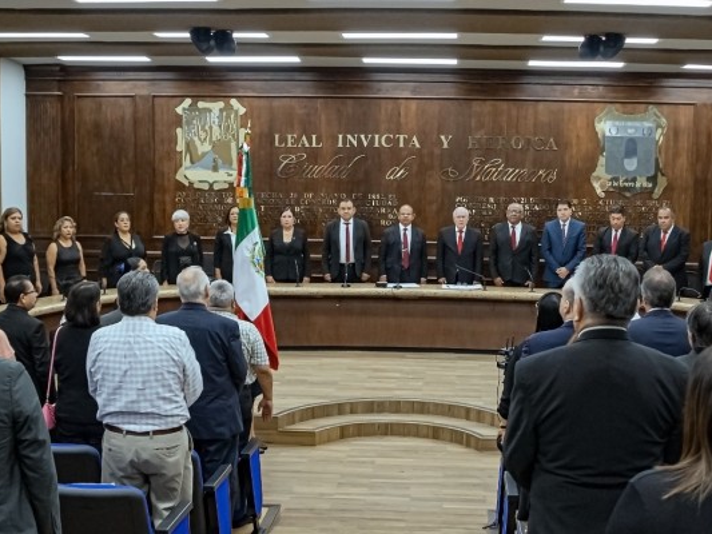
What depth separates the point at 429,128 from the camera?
1185cm

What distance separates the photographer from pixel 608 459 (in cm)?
260

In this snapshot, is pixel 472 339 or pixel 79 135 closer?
pixel 472 339

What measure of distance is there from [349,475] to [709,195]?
22.5 ft

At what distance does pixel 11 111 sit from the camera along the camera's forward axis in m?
11.8

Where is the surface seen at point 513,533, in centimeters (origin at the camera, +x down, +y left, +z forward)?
(116, -68, 431)

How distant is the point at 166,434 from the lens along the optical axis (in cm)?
419

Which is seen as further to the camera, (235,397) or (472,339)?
(472,339)

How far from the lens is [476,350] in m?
10.0

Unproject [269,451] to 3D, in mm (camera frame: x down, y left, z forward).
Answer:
(1335, 624, 7263)

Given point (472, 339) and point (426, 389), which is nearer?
point (426, 389)

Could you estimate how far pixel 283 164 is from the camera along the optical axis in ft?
39.4

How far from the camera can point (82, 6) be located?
8040 mm

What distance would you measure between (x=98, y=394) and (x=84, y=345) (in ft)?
1.37

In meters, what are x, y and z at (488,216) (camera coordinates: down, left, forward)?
(-0.60, -1.58, 11.87)

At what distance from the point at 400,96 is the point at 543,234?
2429 millimetres

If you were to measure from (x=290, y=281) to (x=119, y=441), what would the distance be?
663cm

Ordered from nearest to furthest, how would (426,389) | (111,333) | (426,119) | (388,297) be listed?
(111,333), (426,389), (388,297), (426,119)

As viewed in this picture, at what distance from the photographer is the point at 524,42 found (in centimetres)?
959

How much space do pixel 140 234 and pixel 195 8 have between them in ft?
14.9

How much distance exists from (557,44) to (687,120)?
2.78 metres

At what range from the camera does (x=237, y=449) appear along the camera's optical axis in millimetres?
5150

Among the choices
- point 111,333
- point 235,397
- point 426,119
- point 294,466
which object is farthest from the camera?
point 426,119
